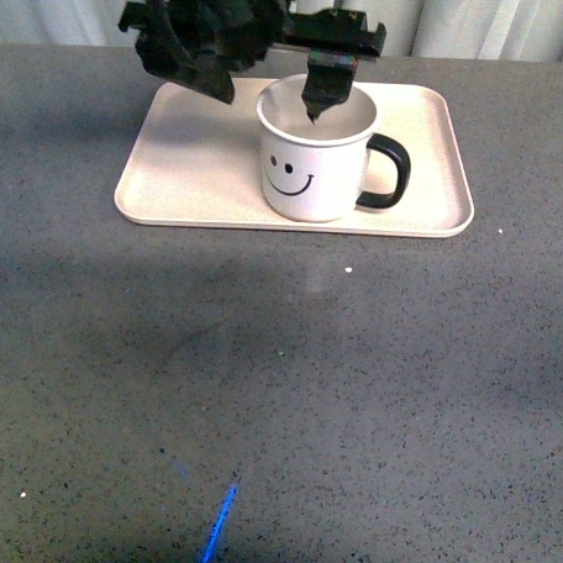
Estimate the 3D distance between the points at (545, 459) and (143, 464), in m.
0.245
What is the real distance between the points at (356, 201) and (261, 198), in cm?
8.4
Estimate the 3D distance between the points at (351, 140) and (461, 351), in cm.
17.1
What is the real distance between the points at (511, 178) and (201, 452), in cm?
37.2
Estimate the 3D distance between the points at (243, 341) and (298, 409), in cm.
6.3
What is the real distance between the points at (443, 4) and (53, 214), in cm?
48.7
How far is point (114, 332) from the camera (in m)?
0.347
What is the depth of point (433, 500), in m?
0.281
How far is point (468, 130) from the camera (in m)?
0.510
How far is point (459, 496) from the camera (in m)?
0.281
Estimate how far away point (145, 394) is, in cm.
31.7
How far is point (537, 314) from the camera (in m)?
0.365
